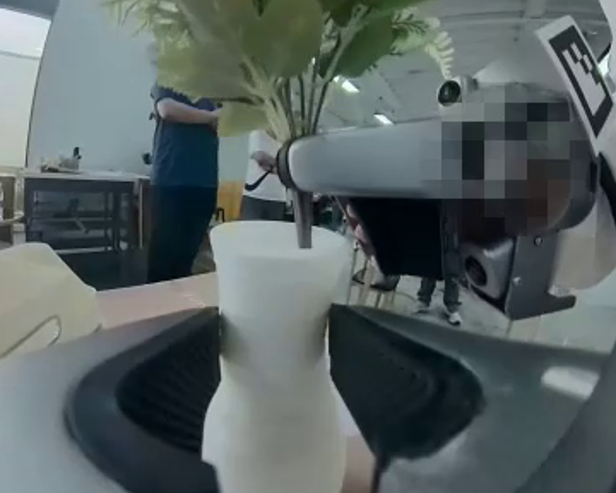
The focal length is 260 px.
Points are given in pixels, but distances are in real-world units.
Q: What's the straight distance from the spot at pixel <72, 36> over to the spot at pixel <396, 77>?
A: 4.27 meters
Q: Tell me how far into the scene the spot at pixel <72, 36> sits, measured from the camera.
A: 1.42 meters
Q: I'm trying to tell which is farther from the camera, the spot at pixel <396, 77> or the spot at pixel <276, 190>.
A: The spot at pixel <396, 77>
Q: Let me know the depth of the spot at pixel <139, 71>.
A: 2.13 meters
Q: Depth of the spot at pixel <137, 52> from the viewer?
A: 2.02 meters
